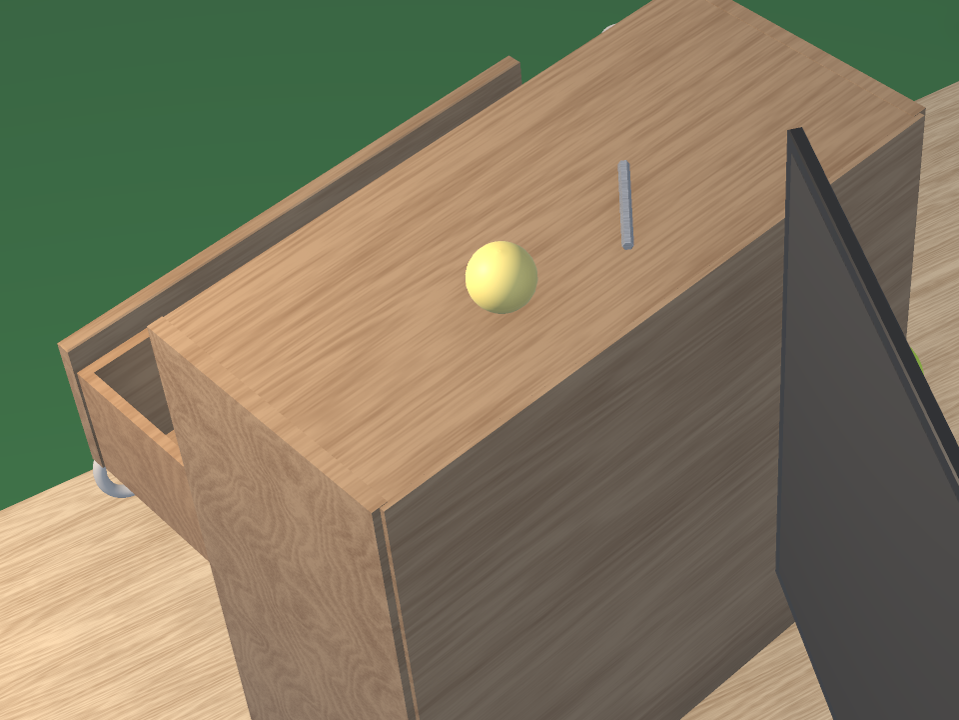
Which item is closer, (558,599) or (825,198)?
(825,198)

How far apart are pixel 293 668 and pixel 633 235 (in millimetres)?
352

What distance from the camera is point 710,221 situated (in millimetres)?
1262

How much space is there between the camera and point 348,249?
4.166ft

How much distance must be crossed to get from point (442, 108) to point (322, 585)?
17.70 inches

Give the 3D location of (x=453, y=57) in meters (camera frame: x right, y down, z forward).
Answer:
(-0.042, -0.475, 3.483)

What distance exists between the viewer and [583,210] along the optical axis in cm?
127.7

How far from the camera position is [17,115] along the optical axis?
346.9cm

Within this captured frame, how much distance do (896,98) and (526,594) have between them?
14.51 inches

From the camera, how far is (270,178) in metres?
3.32

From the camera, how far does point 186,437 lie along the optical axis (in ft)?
4.24

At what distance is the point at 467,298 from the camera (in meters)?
1.23

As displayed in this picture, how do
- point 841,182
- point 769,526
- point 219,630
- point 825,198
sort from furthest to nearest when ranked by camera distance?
point 219,630 → point 769,526 → point 841,182 → point 825,198

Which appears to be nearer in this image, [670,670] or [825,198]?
[825,198]

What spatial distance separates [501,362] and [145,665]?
500mm

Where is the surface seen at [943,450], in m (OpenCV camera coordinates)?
(0.206, 0.040, 0.985)

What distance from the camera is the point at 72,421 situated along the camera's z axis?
9.848 ft

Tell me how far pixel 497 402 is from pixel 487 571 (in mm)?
110

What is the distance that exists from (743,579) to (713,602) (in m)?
0.03

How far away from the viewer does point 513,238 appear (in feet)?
4.15

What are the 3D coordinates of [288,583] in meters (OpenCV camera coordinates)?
(-0.112, 0.130, 1.294)

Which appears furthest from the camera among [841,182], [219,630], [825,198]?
[219,630]
